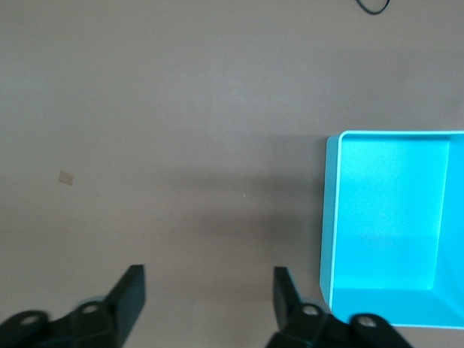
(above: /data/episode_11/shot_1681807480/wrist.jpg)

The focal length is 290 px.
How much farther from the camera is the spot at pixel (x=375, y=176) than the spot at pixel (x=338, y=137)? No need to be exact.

The spot at pixel (x=375, y=176) is farther by 101 millimeters.

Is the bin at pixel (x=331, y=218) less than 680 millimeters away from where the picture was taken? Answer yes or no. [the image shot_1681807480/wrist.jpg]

Yes

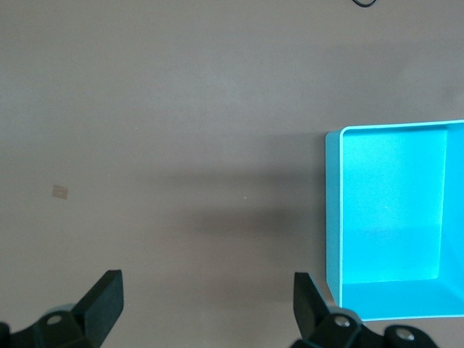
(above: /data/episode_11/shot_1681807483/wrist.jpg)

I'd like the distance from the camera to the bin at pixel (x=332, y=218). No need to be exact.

510 millimeters from the camera.

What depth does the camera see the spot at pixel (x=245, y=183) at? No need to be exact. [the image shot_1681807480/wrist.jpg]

It's 557 millimeters away.

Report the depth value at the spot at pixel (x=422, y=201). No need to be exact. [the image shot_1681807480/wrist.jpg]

About 545 millimeters.

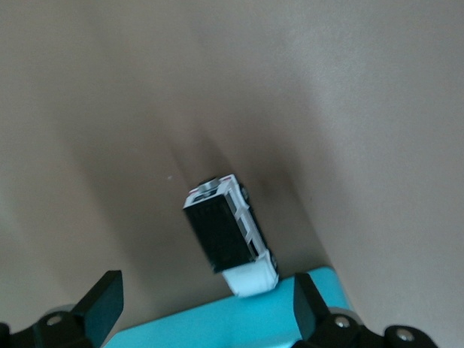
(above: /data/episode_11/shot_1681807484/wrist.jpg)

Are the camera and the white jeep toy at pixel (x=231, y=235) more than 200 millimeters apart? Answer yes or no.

Yes

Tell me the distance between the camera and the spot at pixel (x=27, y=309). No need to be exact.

It's 406 millimeters away.

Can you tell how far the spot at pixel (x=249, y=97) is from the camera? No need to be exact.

275 millimeters or so.

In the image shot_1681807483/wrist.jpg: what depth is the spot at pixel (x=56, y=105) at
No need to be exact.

Maybe 527 millimeters.

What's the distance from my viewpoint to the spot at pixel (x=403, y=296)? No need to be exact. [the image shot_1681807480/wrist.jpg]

I'd estimate 550 millimeters.

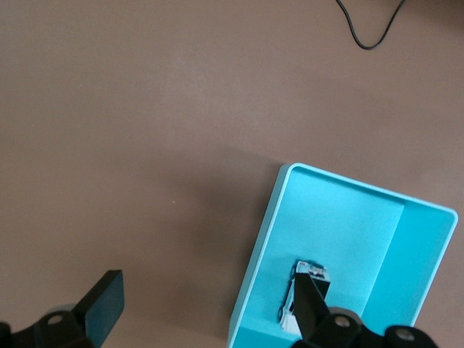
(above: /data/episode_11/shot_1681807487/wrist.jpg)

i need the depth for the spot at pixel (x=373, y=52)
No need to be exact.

Its depth is about 458 millimeters.

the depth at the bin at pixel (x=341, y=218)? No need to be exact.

491 millimeters.

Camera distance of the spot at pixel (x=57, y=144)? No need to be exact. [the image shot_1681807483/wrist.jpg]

I'd say 538 millimeters.

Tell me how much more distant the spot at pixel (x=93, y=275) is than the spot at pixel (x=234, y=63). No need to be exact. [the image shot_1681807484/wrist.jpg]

Depth difference is 97 millimeters.

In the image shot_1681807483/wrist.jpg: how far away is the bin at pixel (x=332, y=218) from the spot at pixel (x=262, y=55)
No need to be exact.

Estimated: 312 millimeters.

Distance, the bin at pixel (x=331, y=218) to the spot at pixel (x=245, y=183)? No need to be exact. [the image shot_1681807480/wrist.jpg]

Around 165 millimeters.

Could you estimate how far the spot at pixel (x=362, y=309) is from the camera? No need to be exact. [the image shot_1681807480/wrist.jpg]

It's roughly 509 millimeters from the lens.

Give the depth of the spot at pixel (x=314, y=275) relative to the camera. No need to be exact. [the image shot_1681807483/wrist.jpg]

I'd say 574 millimeters.

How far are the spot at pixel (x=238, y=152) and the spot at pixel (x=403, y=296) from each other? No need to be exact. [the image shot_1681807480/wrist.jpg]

I get 417 millimeters.

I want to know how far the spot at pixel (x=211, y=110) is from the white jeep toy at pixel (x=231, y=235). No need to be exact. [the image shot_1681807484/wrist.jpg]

Roughly 121 millimeters.

